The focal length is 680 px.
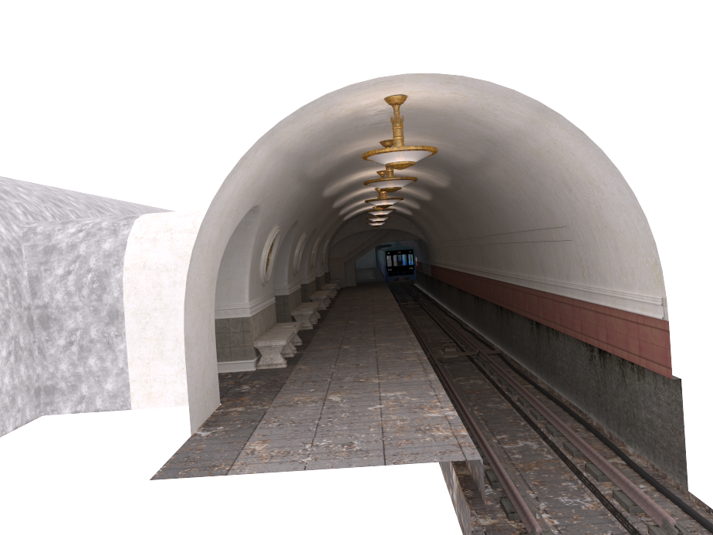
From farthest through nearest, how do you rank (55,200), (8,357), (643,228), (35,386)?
(55,200) > (35,386) > (8,357) > (643,228)

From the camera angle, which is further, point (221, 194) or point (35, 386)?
point (35, 386)

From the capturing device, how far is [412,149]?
8.58 metres

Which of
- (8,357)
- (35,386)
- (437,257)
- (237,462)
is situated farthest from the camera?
(437,257)

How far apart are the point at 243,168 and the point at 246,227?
3458 millimetres

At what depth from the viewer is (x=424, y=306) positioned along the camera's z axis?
34.2 metres

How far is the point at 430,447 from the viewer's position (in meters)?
6.90

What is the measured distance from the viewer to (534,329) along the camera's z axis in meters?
14.9

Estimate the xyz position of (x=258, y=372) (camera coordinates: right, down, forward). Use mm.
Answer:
(-1726, 1855, 12089)

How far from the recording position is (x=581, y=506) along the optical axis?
316 inches

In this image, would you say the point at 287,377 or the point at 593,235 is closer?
the point at 593,235

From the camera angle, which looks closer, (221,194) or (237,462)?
(237,462)

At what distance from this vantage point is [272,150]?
29.4 feet

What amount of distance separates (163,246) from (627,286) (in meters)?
6.44

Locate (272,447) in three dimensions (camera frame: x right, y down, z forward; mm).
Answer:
(-901, 1915, 7293)

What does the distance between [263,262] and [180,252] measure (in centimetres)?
364

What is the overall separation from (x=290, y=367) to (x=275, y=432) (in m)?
4.55

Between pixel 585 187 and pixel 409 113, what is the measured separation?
275cm

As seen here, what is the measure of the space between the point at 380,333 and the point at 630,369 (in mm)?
7739

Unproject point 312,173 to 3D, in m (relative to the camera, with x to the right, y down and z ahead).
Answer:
(-0.83, -1.80, 13.06)

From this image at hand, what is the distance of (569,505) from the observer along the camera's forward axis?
8.10 metres

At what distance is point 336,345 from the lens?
1487 centimetres

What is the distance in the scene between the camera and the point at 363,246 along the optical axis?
126 feet
